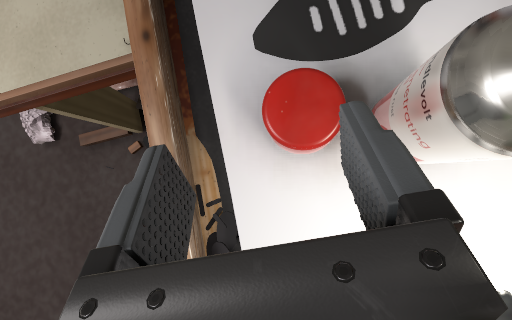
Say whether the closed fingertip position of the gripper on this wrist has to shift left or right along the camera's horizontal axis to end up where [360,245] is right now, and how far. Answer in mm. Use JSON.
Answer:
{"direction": "right", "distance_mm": 22}

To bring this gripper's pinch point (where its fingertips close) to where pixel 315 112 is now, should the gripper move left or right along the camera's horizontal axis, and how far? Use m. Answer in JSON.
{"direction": "right", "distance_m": 0.043}

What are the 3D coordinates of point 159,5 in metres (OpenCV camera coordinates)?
(-0.103, -0.165, 0.295)

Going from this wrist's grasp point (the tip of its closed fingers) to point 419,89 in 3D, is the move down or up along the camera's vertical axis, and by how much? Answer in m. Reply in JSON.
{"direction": "up", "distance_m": 0.033}

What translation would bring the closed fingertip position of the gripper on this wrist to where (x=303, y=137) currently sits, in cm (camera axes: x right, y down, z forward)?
(3.4, -1.5, 7.5)

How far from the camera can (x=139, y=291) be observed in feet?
0.219

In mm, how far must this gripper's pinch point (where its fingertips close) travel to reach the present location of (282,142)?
82

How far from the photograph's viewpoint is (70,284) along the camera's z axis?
132.6cm

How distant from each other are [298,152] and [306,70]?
0.066 m

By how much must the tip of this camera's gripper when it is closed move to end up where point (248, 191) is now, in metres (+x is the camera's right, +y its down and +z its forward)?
(-0.008, 0.031, 0.126)

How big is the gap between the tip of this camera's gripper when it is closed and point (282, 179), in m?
0.126

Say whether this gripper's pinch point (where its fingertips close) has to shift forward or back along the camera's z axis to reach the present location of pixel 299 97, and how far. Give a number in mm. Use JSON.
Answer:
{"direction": "forward", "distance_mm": 77}

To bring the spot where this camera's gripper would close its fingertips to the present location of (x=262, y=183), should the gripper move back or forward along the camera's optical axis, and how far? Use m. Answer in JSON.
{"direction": "forward", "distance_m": 0.124}

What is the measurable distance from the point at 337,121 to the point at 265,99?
2.23 inches

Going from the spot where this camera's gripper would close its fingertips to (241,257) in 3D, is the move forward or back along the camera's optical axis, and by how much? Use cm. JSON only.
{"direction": "back", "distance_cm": 6.5}

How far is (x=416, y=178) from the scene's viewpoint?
78mm

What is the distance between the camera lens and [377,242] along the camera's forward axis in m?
0.061

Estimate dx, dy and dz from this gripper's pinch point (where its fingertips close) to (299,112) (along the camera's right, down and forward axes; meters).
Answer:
(0.032, -0.034, 0.077)

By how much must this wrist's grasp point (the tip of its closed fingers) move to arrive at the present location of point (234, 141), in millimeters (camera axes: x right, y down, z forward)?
(-21, -15, 130)

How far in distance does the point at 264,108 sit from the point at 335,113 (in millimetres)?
53
